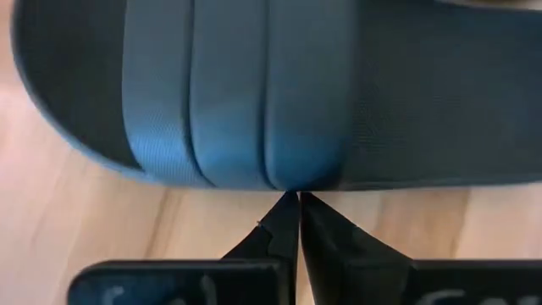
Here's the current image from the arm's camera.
the surface at x=489, y=189 ↔ the surface at x=389, y=234 distance: 6.3 cm
the surface at x=233, y=169 ↔ the surface at x=153, y=130 distance: 3.2 cm
the surface at x=189, y=60 ↔ the surface at x=512, y=161 distance: 15.8 cm
measured depth of the surface at x=153, y=130: 10.0 cm
the surface at x=389, y=234 distance from viewpoint: 14.3 cm
camera range to the surface at x=489, y=189: 14.9 cm
